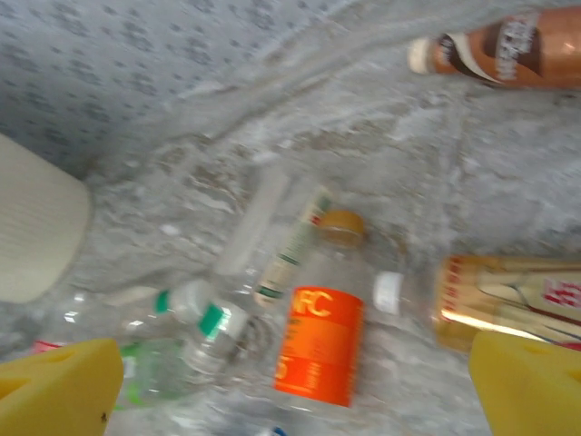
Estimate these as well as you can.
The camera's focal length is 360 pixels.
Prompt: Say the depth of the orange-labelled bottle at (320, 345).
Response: About 24.5 centimetres

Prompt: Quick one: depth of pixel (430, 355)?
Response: About 26.3 centimetres

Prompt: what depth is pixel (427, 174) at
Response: About 32.2 centimetres

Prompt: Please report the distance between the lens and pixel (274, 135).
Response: About 43.8 centimetres

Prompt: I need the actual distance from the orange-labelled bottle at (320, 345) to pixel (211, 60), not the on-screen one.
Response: About 48.6 centimetres

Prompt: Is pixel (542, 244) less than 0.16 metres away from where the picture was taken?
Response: No

